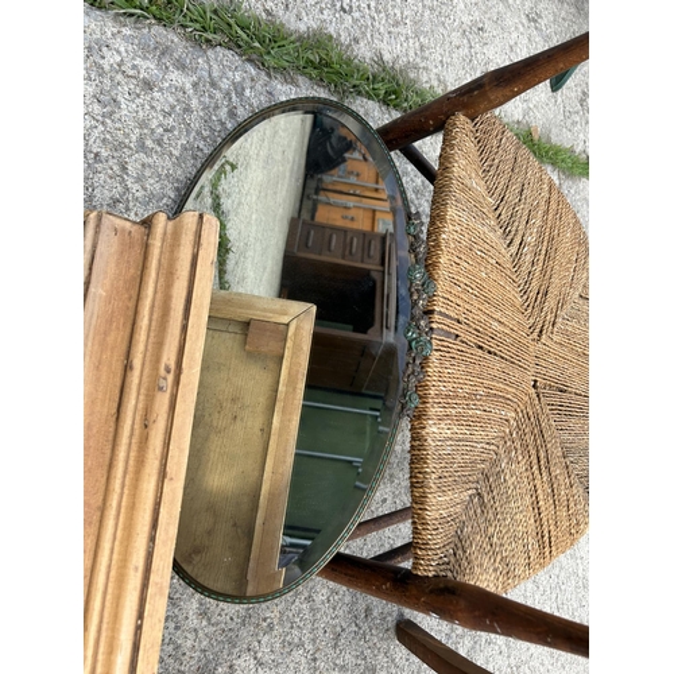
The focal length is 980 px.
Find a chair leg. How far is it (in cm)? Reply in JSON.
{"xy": [458, 604], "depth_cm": 85.2}
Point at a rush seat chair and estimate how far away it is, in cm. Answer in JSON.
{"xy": [488, 379], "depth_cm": 97.9}
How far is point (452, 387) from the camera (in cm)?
93.2
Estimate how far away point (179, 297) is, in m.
0.668
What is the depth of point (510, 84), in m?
0.973
